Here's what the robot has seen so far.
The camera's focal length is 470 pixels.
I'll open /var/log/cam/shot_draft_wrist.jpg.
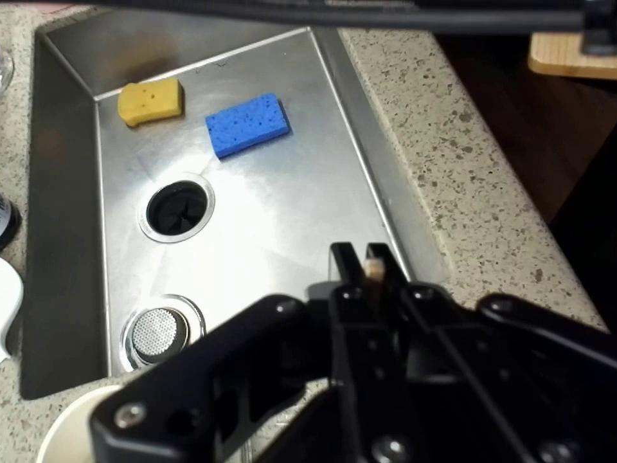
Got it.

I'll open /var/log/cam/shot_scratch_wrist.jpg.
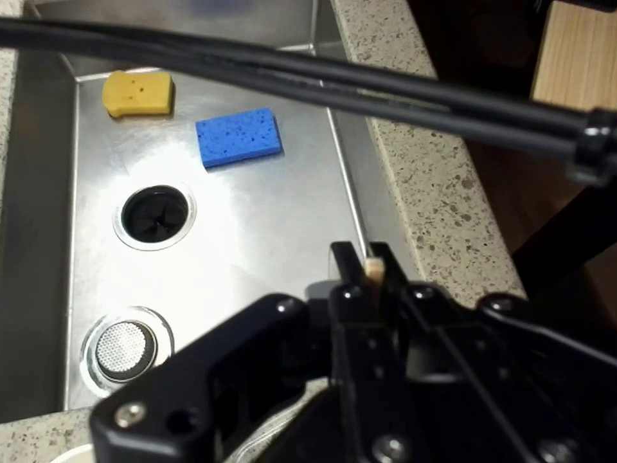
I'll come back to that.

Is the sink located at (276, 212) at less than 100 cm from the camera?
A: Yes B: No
A: Yes
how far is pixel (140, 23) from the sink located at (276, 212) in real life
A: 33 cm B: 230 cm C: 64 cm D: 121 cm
A: 33 cm
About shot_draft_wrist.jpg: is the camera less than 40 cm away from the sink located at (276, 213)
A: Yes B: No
B: No
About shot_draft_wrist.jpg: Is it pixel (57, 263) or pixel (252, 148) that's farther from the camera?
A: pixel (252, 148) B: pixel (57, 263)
A: pixel (252, 148)
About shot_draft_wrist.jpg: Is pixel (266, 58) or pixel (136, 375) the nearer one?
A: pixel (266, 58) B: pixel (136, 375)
B: pixel (136, 375)
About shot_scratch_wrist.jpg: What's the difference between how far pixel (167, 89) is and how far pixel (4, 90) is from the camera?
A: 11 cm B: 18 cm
B: 18 cm
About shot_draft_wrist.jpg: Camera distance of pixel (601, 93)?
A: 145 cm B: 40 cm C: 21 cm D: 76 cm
A: 145 cm
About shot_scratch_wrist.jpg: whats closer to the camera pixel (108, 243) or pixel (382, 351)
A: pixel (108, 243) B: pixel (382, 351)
B: pixel (382, 351)
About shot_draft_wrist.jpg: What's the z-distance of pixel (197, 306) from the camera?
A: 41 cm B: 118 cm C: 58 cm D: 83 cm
C: 58 cm
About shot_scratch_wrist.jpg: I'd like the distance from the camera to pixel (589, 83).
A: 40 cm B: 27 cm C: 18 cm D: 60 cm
D: 60 cm
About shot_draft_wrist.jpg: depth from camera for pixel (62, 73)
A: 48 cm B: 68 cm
B: 68 cm
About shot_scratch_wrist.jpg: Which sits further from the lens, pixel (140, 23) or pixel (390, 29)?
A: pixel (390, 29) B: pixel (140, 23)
B: pixel (140, 23)
